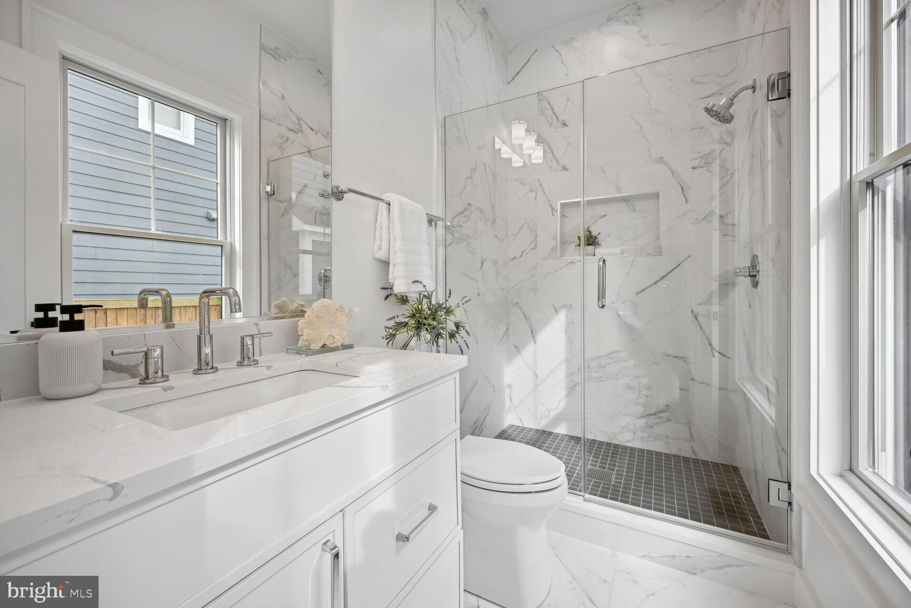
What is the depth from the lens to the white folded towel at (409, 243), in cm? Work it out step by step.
Edge pixels: (400, 195), (411, 293)
True span across the line of sight ≈ 43.8 cm
Span in pixels = √((411 − 400)² + (293 − 195)²) = 99 px
Focal length ≈ 350 px
Depth = focal length × true span ÷ span in pixels = 350 × 43.8 ÷ 99 = 154.8 cm
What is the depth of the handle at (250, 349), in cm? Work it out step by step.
Edge pixels: (240, 336), (271, 336)
True span across the line of sight ≈ 8.3 cm
Span in pixels = 271 − 240 = 31 px
Depth = focal length × true span ÷ span in pixels = 350 × 8.3 ÷ 31 = 93.7 cm
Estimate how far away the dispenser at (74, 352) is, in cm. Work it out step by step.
Edge pixels: (71, 303), (71, 398)
True span across the line of sight ≈ 17.4 cm
Span in pixels = 398 − 303 = 95 px
Depth = focal length × true span ÷ span in pixels = 350 × 17.4 ÷ 95 = 64.1 cm
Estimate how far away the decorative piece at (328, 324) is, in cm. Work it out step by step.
Edge pixels: (298, 321), (354, 321)
True span across the line of sight ≈ 18.4 cm
Span in pixels = 354 − 298 = 56 px
Depth = focal length × true span ÷ span in pixels = 350 × 18.4 ÷ 56 = 115.0 cm
